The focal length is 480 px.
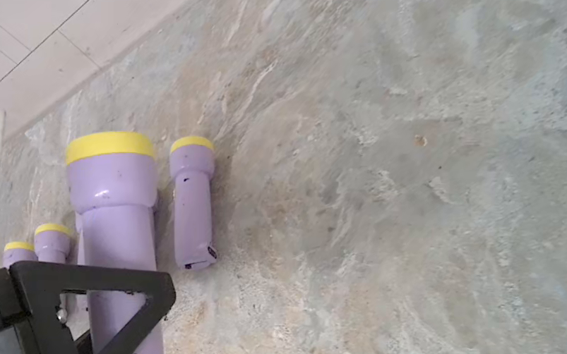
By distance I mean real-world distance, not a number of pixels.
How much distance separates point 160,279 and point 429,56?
0.29m

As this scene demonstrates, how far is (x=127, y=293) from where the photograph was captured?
0.22 m

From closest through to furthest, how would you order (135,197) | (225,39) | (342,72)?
(135,197)
(342,72)
(225,39)

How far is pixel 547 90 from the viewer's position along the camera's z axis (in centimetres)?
38.0

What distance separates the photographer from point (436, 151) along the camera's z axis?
39.6 centimetres

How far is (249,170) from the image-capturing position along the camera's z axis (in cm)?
47.4

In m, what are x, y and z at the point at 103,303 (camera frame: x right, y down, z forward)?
(-0.089, 0.058, 0.217)

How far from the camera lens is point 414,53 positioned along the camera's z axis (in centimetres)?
44.2

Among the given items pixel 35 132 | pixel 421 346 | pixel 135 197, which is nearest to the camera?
pixel 135 197

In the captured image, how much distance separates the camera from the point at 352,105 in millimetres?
450

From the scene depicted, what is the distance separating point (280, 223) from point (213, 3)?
0.30 m

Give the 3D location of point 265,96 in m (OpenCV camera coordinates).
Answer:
(-0.024, -0.071, 0.504)

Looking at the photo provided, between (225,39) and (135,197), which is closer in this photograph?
(135,197)

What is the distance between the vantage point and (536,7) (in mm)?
411

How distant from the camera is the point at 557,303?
320 millimetres

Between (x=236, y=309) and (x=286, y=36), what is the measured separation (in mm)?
265

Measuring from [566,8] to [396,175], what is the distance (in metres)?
0.14

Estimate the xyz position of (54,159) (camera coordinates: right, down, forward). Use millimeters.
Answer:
(-339, -27, 661)

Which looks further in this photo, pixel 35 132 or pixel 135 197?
pixel 35 132

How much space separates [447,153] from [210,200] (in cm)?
20.3

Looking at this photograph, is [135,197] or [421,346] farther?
[421,346]

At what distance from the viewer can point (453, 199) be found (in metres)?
0.37

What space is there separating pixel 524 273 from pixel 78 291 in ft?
0.90
